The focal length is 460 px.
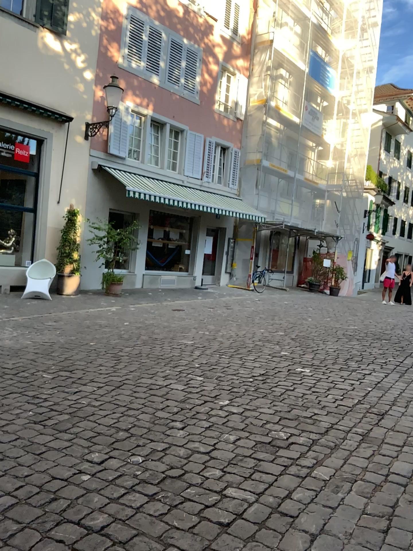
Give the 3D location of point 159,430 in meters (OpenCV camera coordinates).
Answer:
(-0.31, 1.06, 3.05)

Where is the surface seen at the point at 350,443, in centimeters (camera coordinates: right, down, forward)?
(92, 110, 291)

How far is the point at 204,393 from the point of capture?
3.81 meters

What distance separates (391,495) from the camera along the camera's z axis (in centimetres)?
232

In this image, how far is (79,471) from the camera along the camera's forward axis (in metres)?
2.48

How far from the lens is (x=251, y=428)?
3121 mm

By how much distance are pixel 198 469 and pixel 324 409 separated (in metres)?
1.37

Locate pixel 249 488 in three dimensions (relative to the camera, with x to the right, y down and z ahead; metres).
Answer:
(0.22, 1.11, 2.34)

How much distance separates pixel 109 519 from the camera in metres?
2.06

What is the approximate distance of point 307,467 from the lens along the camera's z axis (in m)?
2.58

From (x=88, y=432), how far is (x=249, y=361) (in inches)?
88.1

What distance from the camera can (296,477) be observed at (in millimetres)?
2455

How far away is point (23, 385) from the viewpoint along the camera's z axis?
13.0 ft

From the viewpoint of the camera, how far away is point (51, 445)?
2793 mm
